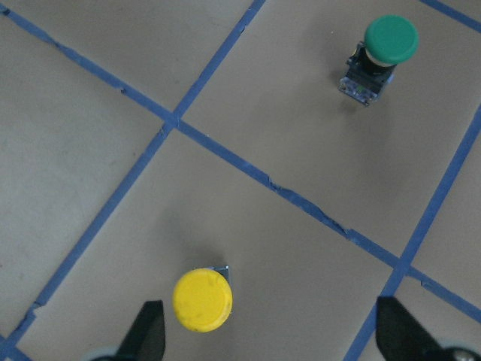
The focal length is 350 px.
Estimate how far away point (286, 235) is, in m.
0.301
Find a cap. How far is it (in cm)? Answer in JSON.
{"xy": [203, 292], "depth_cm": 21.9}
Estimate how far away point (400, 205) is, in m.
0.301
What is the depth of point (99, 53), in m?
0.343
